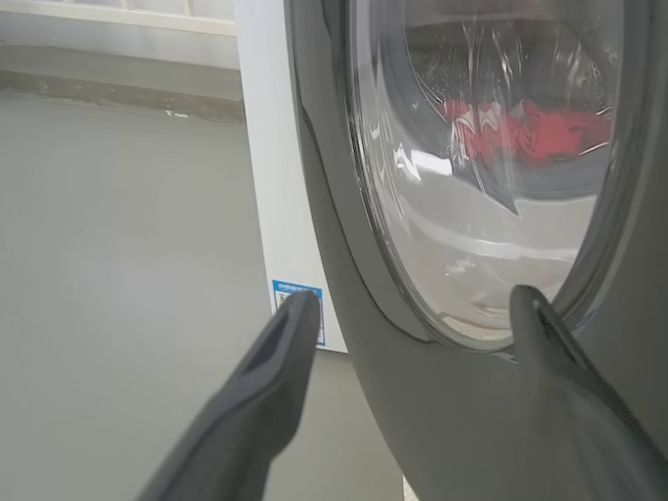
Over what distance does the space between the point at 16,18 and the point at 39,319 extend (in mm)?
843

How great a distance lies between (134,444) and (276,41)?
477 millimetres

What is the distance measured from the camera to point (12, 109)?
1299 millimetres

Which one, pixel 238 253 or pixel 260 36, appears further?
pixel 238 253

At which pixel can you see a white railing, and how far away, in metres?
[59,5], 1.091 metres

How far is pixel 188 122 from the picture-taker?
1218mm

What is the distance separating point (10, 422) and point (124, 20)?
0.823 m

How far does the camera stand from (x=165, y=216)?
96.1 centimetres

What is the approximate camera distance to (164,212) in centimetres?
97.0

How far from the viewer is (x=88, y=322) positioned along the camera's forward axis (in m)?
0.761

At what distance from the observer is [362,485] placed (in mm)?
554

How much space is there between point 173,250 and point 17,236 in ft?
0.875

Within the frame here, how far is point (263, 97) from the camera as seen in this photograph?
1.621 feet

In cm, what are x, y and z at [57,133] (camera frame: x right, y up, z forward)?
(-62.9, 27.1, 120.1)

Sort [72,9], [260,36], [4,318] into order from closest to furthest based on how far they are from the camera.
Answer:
[260,36]
[4,318]
[72,9]

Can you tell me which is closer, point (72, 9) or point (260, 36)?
point (260, 36)

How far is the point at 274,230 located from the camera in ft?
1.969

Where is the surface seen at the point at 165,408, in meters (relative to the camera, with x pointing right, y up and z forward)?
(-0.203, -0.194, 0.647)
